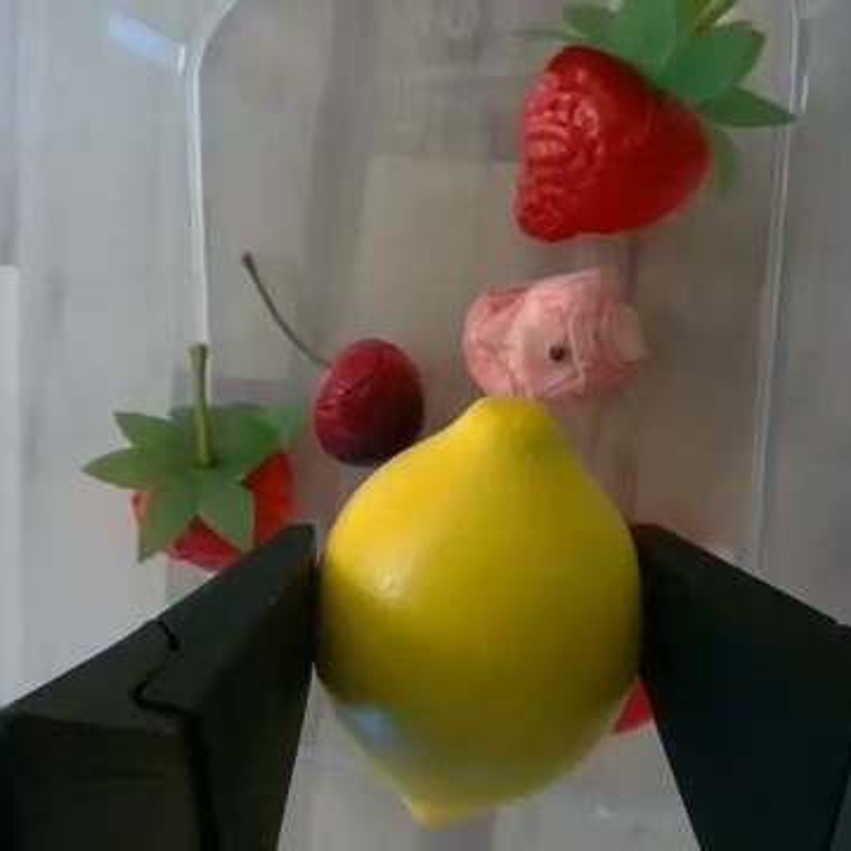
Q1. the yellow lemon broader than 2.7 centimetres
A1. Yes

Q2. which is nearer, the yellow lemon or the cherry
A2. yellow lemon

